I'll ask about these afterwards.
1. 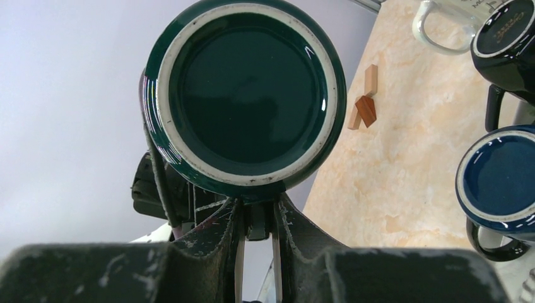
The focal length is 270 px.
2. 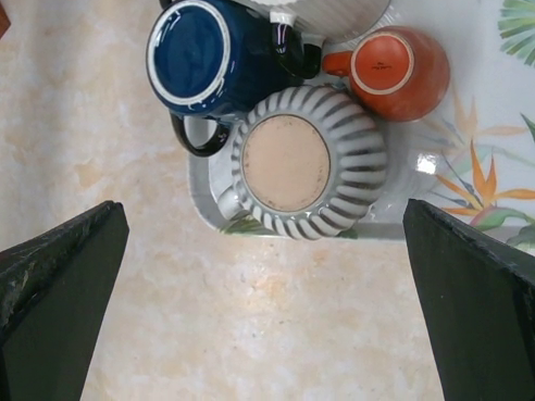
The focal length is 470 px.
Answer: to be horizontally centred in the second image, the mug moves left.
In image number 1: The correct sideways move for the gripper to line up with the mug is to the right.
